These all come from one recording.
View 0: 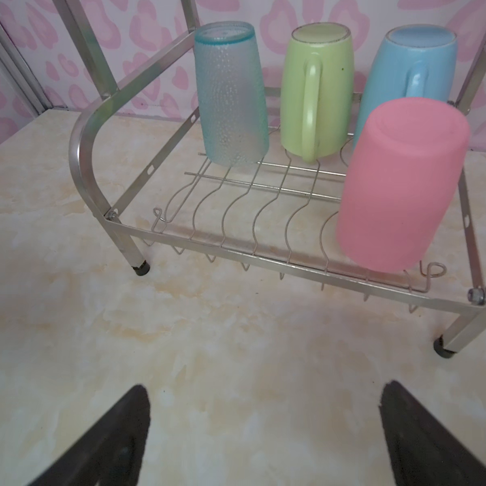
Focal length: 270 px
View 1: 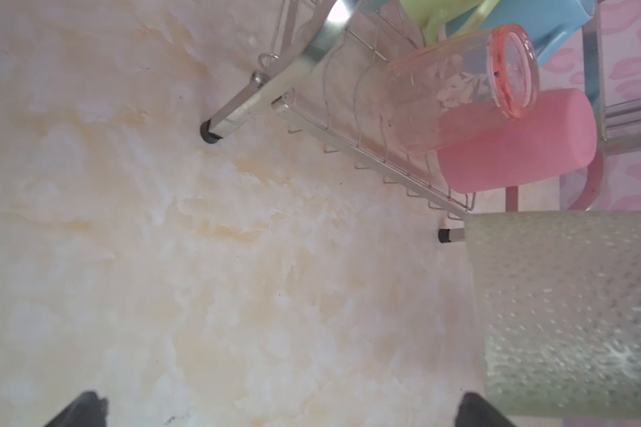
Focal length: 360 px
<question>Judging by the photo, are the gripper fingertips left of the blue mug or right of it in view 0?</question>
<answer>left</answer>
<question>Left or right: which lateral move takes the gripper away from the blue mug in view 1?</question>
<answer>left</answer>
